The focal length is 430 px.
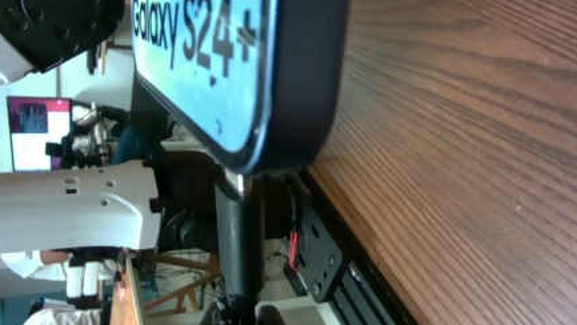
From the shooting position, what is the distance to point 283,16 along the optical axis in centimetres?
3.7

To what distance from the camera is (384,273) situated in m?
0.364

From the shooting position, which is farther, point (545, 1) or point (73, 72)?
point (73, 72)

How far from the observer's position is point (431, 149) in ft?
1.050

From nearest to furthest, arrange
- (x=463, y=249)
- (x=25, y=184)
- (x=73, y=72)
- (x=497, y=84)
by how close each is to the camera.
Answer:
(x=497, y=84) → (x=463, y=249) → (x=25, y=184) → (x=73, y=72)

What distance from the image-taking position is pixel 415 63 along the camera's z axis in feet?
1.096

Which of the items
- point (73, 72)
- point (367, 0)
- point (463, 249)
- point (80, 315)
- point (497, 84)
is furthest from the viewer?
point (73, 72)

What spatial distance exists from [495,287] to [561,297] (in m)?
0.039

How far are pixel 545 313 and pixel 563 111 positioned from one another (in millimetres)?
112

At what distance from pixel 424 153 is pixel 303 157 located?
0.301 meters

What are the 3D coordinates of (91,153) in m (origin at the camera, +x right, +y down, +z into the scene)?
(-1.324, -0.058, 2.801)

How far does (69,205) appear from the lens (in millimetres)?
333

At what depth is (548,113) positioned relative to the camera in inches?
9.76

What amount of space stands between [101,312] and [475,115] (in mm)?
2327

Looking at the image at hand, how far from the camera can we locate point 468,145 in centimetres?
29.3

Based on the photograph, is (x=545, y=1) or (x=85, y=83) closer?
(x=545, y=1)

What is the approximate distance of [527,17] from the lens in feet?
0.847

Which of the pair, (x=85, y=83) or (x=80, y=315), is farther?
(x=85, y=83)

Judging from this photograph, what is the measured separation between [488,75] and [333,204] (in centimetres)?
19.4

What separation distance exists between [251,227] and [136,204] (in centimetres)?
29.6

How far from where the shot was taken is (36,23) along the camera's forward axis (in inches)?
8.12

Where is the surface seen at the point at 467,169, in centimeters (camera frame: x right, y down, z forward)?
(11.7, 0.5, 29.4)

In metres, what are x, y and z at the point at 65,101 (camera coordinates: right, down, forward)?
(-1.605, -0.437, 2.995)
